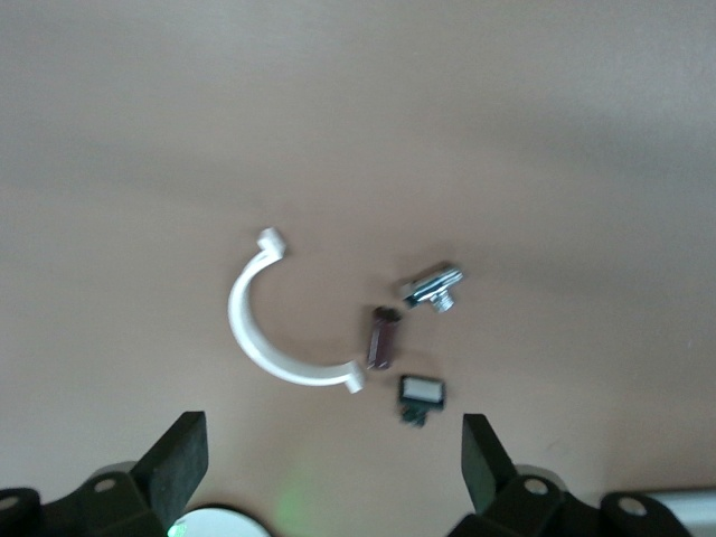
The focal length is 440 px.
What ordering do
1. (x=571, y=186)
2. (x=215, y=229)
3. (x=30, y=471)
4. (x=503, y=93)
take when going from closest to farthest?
1. (x=503, y=93)
2. (x=571, y=186)
3. (x=215, y=229)
4. (x=30, y=471)

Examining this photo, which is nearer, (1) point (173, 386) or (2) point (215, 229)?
(2) point (215, 229)

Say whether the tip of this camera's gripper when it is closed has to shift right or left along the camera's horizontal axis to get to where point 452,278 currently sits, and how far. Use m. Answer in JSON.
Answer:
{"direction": "right", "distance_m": 0.096}

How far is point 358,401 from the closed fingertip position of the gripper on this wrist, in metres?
0.36

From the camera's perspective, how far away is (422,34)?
338mm

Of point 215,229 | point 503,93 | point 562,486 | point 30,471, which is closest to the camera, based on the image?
point 562,486

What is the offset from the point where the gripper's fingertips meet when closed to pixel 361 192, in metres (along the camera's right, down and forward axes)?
(0.011, -0.136, 0.235)

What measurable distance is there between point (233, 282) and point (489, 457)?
14.88 inches

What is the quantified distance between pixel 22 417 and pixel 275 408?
356 millimetres

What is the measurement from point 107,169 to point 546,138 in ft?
1.32

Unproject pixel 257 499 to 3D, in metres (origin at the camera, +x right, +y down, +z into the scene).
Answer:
(-0.147, 0.321, 0.610)

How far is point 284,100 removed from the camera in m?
0.37

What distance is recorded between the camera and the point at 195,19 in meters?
0.35

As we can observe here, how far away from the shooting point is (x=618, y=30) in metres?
0.33

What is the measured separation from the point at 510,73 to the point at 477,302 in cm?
21.2

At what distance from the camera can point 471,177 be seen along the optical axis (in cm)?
38.4

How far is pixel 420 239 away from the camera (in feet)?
1.36

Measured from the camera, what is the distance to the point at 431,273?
1.407ft

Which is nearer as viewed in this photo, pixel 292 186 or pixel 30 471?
pixel 292 186

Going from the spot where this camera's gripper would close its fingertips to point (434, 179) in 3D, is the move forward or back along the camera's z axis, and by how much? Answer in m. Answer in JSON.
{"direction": "forward", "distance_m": 0.223}

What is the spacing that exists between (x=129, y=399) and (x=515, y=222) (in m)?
0.51

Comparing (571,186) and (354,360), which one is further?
(354,360)

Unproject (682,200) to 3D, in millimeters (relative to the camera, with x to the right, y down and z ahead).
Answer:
(281, -63, 375)

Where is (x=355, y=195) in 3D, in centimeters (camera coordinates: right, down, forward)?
(-0.6, -7.2, 40.1)

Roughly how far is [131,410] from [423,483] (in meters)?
0.39

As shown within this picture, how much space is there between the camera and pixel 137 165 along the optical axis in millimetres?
408

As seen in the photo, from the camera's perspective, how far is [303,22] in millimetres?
343
